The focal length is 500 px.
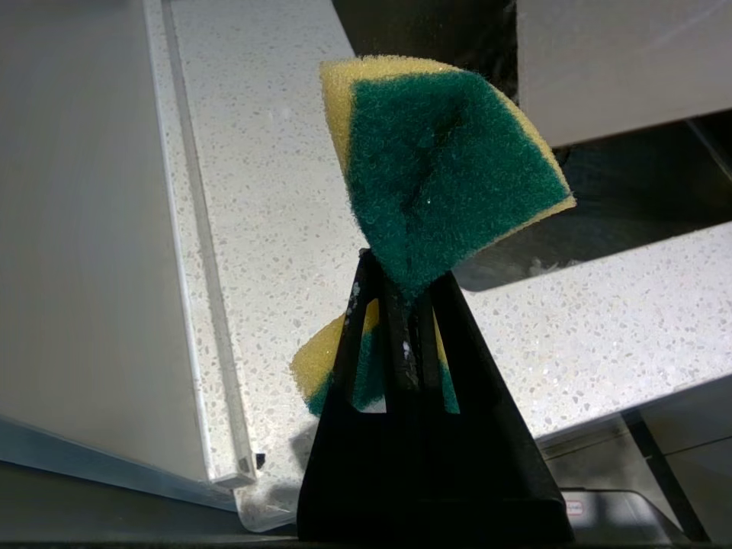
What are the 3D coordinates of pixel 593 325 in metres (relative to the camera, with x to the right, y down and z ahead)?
(0.149, 0.033, 0.324)

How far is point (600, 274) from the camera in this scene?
340mm

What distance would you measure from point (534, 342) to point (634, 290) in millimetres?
81

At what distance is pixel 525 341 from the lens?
0.32m

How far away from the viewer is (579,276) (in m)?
0.34

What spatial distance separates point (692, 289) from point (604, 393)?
102mm

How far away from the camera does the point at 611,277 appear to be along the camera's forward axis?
33.9cm

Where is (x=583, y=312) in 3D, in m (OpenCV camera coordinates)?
(0.144, 0.025, 0.329)

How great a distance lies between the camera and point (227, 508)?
284 mm

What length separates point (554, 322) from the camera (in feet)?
1.07

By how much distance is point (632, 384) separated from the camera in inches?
12.07

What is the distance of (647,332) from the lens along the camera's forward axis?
32.2cm

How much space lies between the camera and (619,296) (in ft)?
1.09

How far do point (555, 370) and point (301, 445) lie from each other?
0.538 ft

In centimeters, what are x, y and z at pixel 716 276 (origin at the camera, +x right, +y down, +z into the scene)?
(24.0, 0.1, 33.9)
